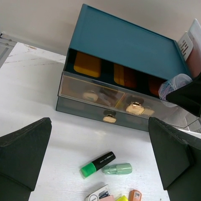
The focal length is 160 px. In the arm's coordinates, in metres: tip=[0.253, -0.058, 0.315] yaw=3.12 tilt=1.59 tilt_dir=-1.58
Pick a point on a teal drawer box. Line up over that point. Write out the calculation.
Teal drawer box: at (129, 42)
Spot straight below the gripper: (56, 192)
Offset right in the image ≈ 0.098 m
Offset up in the image ≈ 0.317 m
Image right, in the arm's axes = (cos(yaw), sin(yaw)) = (cos(3.12), sin(3.12)) = (-1.000, 0.022)
Image up, in the arm's axes = (-sin(yaw), cos(yaw)) = (-0.022, -1.000)
Move = offset right × image right + offset up × image up = 0.098 × (-1.000, 0.022) + 0.317 × (-0.022, -1.000) = (-0.105, -0.315) m
Goal = tip + move = (0.253, -0.058) + (-0.105, -0.315) = (0.148, -0.373) m
Length of the move = √((-0.105)² + (-0.315)²) = 0.332 m
Lined up already (within 0.02 m)? 0.332 ≥ 0.02, so no
